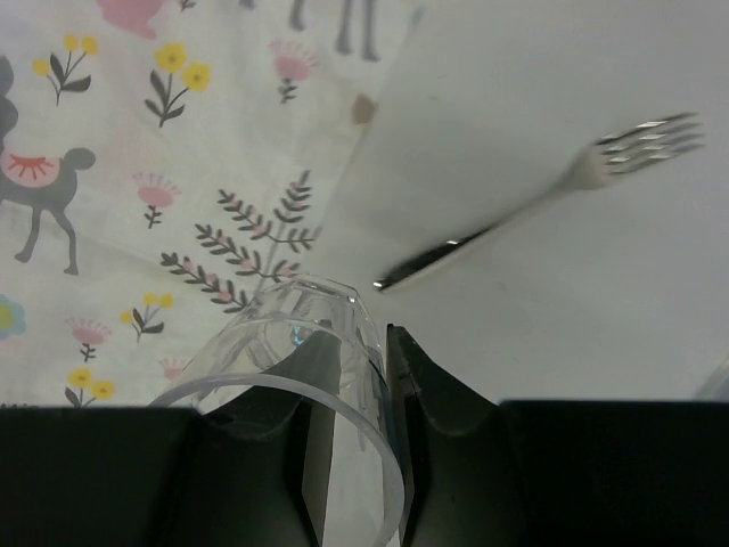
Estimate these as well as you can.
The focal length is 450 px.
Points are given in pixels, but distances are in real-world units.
1. Point (195, 252) to point (720, 319), how far? Tell me briefly.
Estimated: 34.3cm.
2. Along the viewing direction, how far away is point (195, 252)? Tell me briefly.
Around 25.2cm.
3. Can you tell how far point (182, 122) is from the camera? Answer in a sentence.
I'd estimate 22.9cm.
4. Need depth of point (451, 88) from the camera. Answer in a sentence.
I'd say 23.6cm.
5. Point (64, 386) is it farther from camera than point (147, 133)?
yes
6. From where this photo was taken, how far away is point (587, 344)? Answer in a sentence.
Its depth is about 29.8cm.
7. In three-dimensional space, how far apart are point (64, 386) and point (587, 344)? Tell me briefly.
About 33.5cm, straight-line.
8. What's the camera depth reading for point (720, 319)? Tell me briefly.
Approximately 30.1cm.
